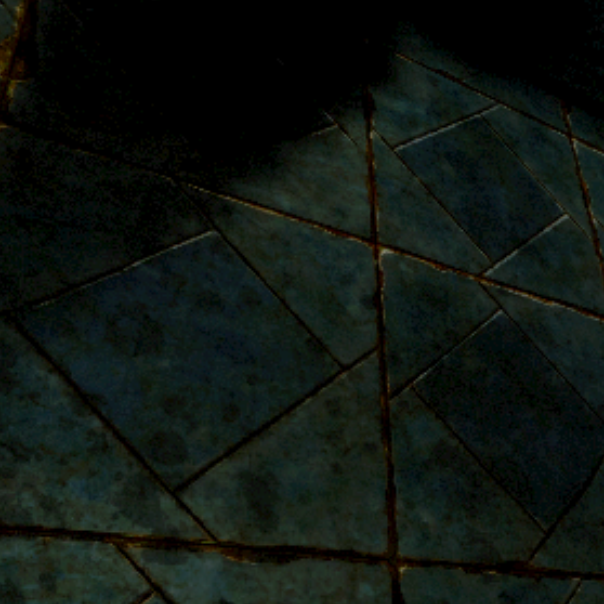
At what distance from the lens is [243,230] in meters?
2.76

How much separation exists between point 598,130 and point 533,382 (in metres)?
2.25

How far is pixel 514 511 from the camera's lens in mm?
2445

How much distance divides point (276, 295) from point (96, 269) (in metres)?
0.59

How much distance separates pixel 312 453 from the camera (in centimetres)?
230

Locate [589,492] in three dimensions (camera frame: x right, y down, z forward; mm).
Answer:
(1196, 778, 2640)

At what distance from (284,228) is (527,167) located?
167cm

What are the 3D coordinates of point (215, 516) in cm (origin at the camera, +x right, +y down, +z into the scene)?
(-25, 64, 206)

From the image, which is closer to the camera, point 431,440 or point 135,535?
point 135,535

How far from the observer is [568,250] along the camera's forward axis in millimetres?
3547

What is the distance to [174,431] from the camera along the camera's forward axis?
218 centimetres

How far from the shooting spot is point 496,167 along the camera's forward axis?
3694 millimetres

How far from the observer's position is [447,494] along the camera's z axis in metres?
2.39

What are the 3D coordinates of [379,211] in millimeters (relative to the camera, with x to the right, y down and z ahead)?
(361, -380, 3132)

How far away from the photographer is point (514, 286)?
320 centimetres

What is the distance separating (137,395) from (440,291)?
1.38 m

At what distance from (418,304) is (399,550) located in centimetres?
109

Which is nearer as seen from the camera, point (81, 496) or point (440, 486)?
point (81, 496)

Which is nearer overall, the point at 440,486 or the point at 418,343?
the point at 440,486

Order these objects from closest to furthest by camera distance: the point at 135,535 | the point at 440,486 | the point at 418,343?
the point at 135,535, the point at 440,486, the point at 418,343

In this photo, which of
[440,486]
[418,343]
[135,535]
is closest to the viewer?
[135,535]

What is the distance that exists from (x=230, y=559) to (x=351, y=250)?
140 cm

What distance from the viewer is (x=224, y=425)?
225 cm
